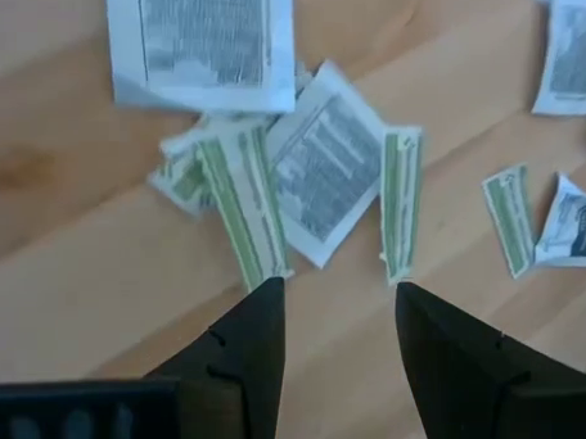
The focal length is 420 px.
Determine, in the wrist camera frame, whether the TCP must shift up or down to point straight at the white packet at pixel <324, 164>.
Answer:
up
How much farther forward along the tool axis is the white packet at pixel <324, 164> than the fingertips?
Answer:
5.1 cm
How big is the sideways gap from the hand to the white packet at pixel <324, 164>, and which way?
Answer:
0.4 cm to the left
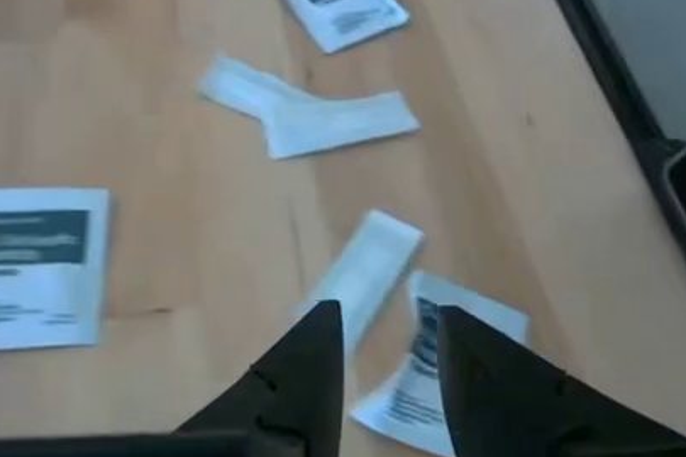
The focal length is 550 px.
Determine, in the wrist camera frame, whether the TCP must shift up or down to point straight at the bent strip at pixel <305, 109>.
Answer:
up
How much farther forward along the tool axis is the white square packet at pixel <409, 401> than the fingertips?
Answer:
4.9 cm
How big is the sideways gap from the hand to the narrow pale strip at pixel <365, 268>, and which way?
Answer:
0.4 cm to the left
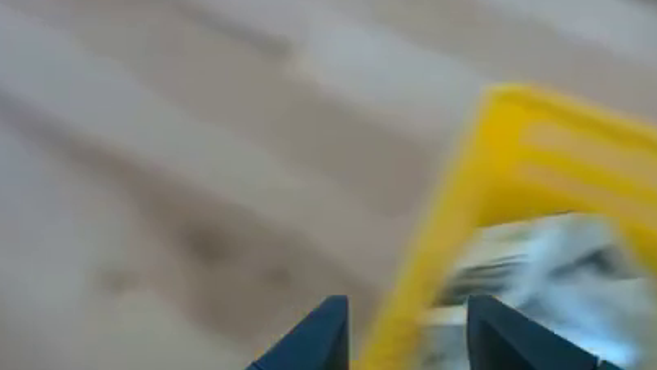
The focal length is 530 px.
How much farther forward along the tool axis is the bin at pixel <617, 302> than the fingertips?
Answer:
8.4 cm
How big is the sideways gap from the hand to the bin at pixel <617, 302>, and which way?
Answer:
8.3 cm to the right
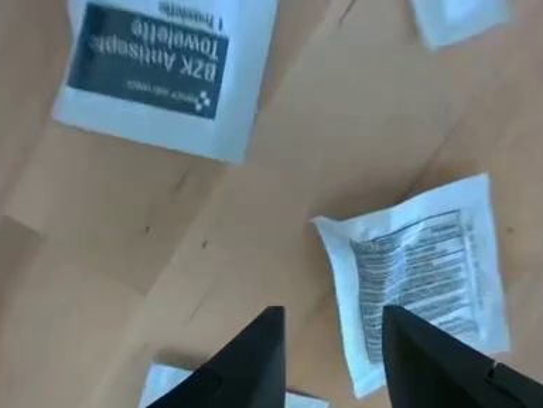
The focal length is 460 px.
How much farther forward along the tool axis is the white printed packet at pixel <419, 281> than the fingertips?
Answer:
2.7 cm
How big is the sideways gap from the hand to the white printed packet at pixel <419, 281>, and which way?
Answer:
2.4 cm to the right
